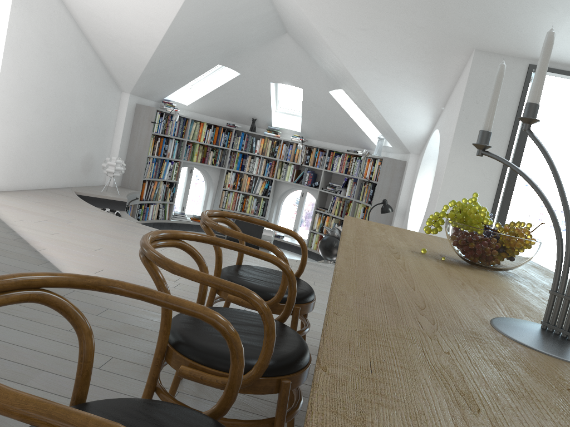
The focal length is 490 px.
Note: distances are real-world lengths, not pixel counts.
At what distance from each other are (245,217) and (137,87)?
18.4 feet

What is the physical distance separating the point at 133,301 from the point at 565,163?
19519 mm

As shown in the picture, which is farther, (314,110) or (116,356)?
(314,110)

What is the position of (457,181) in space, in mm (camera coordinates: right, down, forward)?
(1697, -169, 4846)

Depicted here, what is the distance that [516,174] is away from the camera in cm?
479

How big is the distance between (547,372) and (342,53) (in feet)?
16.0

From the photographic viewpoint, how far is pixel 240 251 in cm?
181

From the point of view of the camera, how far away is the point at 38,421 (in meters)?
0.59

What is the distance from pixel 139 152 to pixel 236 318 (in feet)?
22.0

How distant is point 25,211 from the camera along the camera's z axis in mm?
4752

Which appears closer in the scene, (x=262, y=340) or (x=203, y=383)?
(x=203, y=383)

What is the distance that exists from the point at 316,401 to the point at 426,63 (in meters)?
5.07

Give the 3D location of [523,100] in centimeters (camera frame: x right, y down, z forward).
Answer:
(228, -94, 471)

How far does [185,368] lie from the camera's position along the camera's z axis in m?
1.34

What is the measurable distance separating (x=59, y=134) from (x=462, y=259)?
18.6 feet

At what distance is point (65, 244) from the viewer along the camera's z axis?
3.90 metres

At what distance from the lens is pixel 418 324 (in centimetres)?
96

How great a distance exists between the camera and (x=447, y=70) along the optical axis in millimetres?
5165

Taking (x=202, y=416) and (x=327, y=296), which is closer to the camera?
(x=202, y=416)

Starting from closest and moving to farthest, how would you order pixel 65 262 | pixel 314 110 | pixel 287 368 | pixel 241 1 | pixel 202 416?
pixel 202 416
pixel 287 368
pixel 65 262
pixel 241 1
pixel 314 110

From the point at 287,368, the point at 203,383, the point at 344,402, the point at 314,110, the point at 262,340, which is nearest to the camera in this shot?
the point at 344,402

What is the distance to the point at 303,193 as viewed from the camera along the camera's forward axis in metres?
9.73

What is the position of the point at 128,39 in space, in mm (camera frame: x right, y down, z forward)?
(-1951, -1995, 6164)
